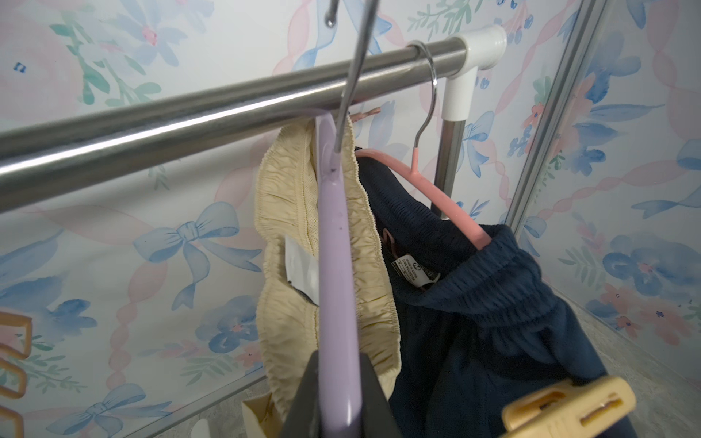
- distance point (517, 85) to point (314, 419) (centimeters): 66
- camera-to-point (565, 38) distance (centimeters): 50
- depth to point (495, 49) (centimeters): 19
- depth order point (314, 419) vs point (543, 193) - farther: point (543, 193)
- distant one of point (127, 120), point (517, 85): point (517, 85)
